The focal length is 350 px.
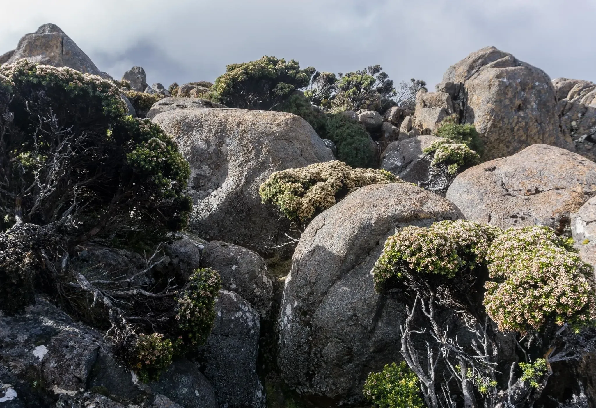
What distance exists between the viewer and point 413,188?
1030 cm

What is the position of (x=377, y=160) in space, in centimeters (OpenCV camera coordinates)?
(577, -316, 2547)

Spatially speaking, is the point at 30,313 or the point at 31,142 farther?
the point at 31,142

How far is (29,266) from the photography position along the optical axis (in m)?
6.72

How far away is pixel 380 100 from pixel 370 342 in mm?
32415

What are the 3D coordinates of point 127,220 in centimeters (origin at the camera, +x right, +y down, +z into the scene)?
(-531, 52, 1095)

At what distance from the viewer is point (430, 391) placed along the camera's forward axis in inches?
270

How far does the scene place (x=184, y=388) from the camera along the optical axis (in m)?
7.93

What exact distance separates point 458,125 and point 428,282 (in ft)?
59.9

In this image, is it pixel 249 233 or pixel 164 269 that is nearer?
pixel 164 269

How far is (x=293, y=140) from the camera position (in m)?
17.5

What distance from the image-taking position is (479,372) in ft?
22.6

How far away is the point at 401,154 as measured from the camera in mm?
23281

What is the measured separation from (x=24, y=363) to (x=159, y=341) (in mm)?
2234

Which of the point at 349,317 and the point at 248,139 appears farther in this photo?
the point at 248,139

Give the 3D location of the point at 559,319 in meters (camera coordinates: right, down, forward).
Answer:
(4.23, 1.87, 5.68)

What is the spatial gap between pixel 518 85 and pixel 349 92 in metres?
16.1

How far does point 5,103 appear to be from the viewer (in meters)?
8.79

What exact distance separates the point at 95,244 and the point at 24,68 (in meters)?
5.04

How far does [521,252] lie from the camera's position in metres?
6.69

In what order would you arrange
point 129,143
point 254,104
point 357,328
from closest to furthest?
point 357,328
point 129,143
point 254,104

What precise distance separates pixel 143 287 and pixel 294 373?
5.14 m

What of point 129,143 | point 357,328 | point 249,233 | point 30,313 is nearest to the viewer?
point 30,313
